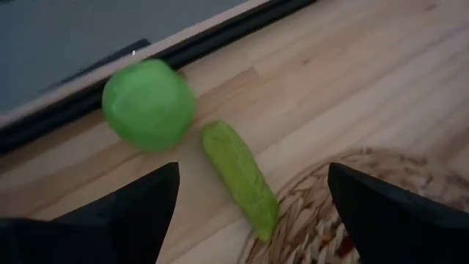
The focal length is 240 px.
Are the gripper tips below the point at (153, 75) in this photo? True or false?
True.
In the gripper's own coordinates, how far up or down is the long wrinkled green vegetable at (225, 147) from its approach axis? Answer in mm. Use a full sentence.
The up/down offset of the long wrinkled green vegetable at (225, 147) from the tool axis, in the gripper frame, is 37 mm down.
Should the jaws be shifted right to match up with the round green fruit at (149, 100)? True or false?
False.
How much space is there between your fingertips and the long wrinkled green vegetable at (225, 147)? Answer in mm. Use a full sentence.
The gap from the gripper tips to the long wrinkled green vegetable at (225, 147) is around 126 mm.
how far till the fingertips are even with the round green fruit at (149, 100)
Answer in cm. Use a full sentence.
Moving straight along its axis, the tool tip reaches the level of the round green fruit at (149, 100) after 9.4 cm.
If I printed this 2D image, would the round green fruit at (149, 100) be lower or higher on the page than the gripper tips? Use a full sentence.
The round green fruit at (149, 100) is higher in the 2D image.
